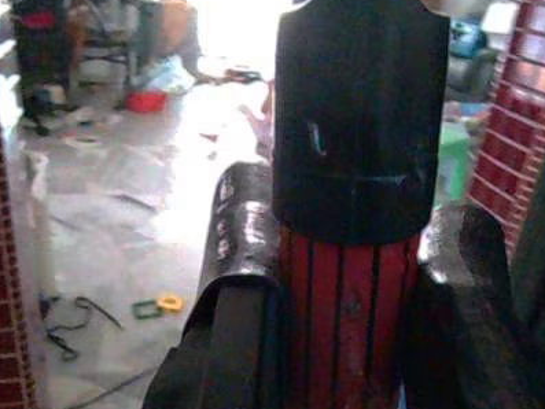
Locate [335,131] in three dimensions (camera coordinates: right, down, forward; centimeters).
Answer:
(0.8, -0.9, 6.8)

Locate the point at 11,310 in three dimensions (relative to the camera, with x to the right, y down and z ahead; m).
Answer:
(-0.378, 0.155, 0.826)

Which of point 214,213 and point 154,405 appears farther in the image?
point 214,213

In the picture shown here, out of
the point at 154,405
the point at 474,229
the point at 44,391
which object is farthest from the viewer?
the point at 44,391

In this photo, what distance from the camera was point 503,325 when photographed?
0.07m

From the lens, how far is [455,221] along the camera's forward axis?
8.3 cm

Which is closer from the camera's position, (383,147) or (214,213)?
(383,147)

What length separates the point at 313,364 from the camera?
0.08 m

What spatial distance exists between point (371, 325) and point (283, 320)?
0.040 ft

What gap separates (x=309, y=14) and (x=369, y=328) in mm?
42

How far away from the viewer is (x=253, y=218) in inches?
3.34

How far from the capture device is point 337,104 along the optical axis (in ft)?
0.22

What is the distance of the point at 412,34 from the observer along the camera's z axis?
2.55 inches

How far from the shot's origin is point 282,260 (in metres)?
0.08

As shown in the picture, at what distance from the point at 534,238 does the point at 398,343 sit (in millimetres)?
1083

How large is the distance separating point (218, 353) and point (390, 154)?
0.03 metres

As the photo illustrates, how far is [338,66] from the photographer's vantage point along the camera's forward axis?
0.07 metres

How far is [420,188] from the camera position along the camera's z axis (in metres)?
0.07

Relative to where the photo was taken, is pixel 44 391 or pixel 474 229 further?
pixel 44 391

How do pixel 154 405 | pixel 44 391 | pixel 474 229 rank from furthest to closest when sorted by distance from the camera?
pixel 44 391
pixel 474 229
pixel 154 405

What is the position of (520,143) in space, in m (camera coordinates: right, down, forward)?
(0.461, -0.114, 1.019)

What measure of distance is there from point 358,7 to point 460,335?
40 millimetres
